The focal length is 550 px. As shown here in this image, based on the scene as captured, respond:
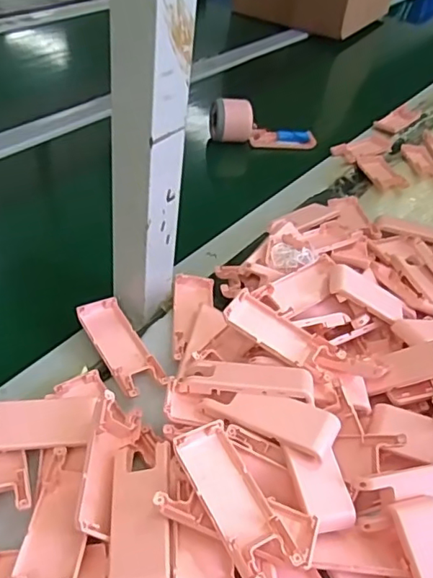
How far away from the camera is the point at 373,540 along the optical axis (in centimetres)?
37.1

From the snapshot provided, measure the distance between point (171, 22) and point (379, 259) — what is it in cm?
35.6

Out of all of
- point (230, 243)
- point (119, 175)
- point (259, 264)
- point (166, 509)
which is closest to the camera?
point (166, 509)

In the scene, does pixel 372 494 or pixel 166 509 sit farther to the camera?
pixel 372 494

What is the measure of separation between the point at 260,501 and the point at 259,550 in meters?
0.030

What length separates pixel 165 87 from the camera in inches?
15.37

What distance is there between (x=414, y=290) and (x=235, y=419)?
0.929 ft

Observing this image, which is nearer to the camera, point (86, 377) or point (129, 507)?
point (129, 507)

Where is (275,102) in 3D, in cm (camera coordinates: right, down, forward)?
(14.6, -45.2, 141.4)

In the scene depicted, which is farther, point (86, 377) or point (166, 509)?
point (86, 377)

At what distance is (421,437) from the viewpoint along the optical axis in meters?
0.426

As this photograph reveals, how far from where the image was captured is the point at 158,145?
416 millimetres

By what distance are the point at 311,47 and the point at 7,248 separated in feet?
3.139

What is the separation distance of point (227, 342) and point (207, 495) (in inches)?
6.94

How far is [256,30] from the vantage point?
135.7cm

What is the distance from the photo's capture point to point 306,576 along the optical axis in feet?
1.140

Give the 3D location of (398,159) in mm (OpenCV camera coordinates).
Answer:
(273, -190, 849)

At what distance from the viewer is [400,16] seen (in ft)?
5.598

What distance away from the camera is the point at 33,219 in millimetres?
1537

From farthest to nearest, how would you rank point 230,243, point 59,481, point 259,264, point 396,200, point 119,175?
1. point 396,200
2. point 230,243
3. point 259,264
4. point 119,175
5. point 59,481

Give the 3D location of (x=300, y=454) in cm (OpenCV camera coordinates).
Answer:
(6.0, 11.8, 38.3)

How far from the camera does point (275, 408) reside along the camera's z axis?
406 millimetres

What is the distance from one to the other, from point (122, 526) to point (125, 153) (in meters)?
0.263
